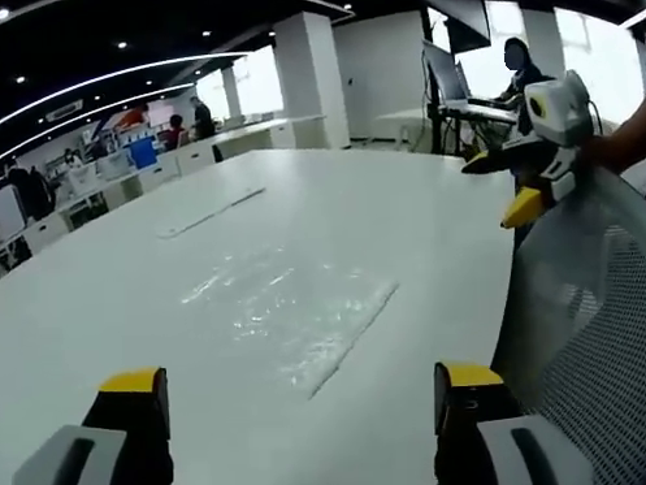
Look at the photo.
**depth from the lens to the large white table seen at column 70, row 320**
29.4 centimeters from the camera.

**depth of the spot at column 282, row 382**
21.3 centimeters from the camera.

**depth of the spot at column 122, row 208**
84.9 centimeters from the camera.

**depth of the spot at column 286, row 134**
325.9 centimeters from the camera.

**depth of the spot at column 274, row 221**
51.2 centimeters from the camera.

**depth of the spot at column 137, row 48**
295.6 centimeters from the camera.

